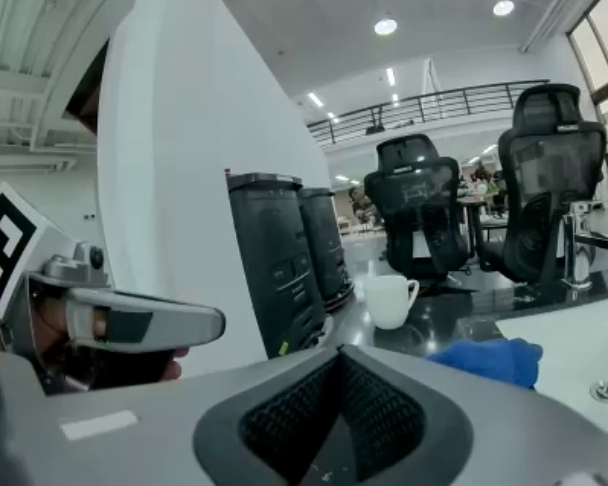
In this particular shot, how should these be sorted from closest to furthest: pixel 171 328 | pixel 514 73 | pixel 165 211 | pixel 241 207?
pixel 171 328
pixel 165 211
pixel 241 207
pixel 514 73

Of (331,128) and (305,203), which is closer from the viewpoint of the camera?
(305,203)

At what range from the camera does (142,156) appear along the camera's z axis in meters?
0.480

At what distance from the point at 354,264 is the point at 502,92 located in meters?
5.304

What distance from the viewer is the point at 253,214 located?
40.91 inches

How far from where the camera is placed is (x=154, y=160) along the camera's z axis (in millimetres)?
505

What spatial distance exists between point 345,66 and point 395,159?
5214mm

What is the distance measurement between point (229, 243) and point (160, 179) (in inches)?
10.42

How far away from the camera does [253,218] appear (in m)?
1.037

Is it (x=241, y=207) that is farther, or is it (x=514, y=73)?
(x=514, y=73)

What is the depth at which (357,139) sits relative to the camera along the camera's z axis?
5194 millimetres

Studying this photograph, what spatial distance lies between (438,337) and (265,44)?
606.2cm

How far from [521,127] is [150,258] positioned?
3.963ft

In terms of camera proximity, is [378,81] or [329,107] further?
[329,107]

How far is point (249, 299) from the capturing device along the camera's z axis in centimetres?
73.2

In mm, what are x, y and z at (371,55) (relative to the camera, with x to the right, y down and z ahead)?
(1405, -4413, 4308)

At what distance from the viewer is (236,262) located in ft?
2.347

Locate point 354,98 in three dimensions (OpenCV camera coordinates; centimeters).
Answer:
(120.1, -378.7, 527.9)

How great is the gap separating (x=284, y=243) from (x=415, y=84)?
6236 millimetres

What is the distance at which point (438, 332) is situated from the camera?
0.321 meters

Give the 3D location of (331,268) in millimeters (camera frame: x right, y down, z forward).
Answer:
(218, 211, 1846)

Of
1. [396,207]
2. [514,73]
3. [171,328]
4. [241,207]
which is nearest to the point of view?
[171,328]

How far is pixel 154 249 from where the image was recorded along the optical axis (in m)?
0.519
